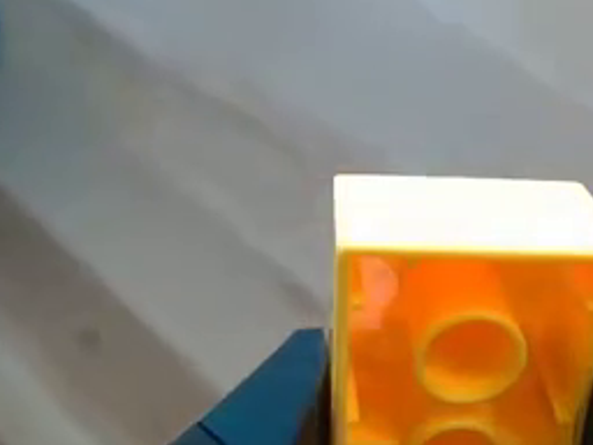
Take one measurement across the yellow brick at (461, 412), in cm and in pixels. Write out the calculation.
True size ≈ 2.8 cm
Edge pixels: (333, 407), (583, 417)
Size in the image = √((583 - 333)² + (417 - 407)²) = 250 px
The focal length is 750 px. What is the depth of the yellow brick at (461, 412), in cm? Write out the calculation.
Distance = focal length · true size / size in the image = 750 · 2.8 / 250 = 8.4 cm
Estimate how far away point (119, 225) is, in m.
0.261
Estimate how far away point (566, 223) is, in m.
0.086
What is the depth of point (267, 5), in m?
0.249
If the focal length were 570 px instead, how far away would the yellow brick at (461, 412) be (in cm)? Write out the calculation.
Distance = focal length · true size / size in the image = 570 · 2.8 / 250 = 6.4 cm
